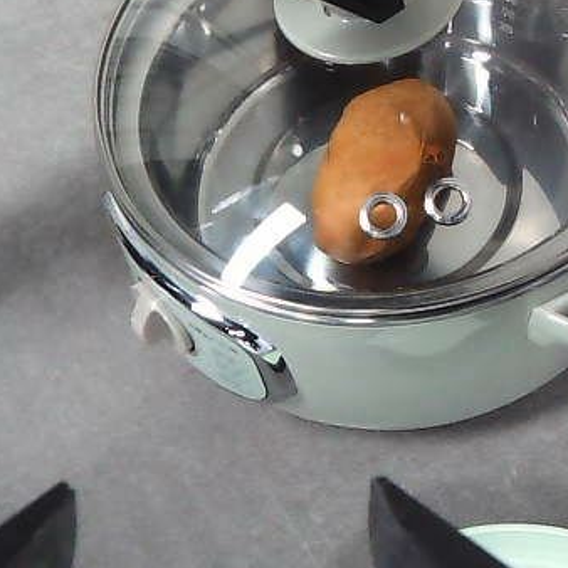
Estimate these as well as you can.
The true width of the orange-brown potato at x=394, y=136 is 4.7 centimetres.
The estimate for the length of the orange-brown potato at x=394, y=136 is 8.9 centimetres.
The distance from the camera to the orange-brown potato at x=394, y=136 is 33.1 centimetres.
